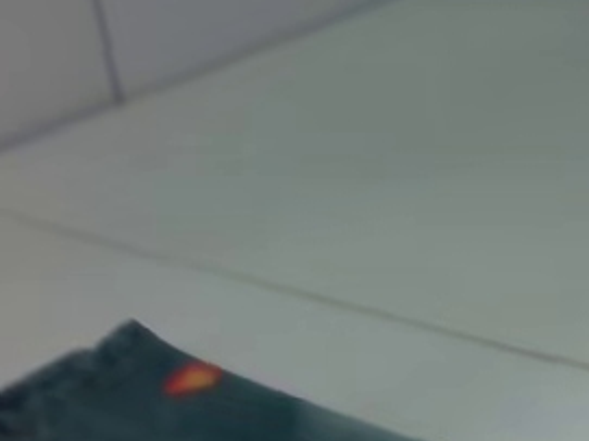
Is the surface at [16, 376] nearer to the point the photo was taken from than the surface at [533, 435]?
No
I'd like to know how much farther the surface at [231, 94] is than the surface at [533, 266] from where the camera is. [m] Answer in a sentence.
The depth gap between the surface at [533, 266] and the farther surface at [231, 94] is 0.405m.
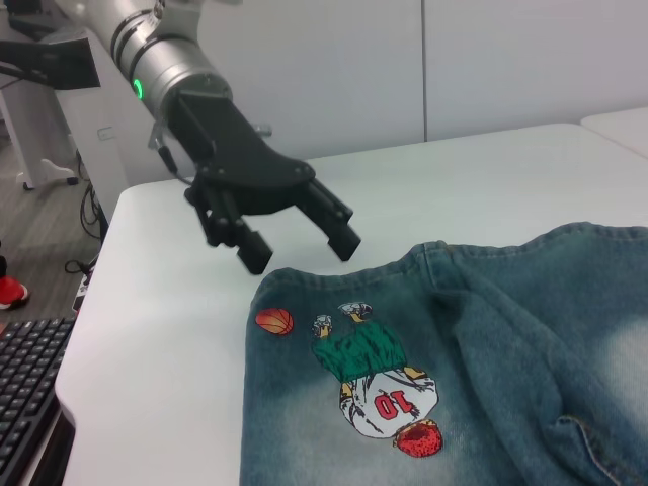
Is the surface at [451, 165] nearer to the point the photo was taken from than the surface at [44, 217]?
Yes
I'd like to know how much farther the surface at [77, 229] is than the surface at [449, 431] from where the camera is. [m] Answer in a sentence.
The depth gap between the surface at [449, 431] and the farther surface at [77, 229] is 1.779m.
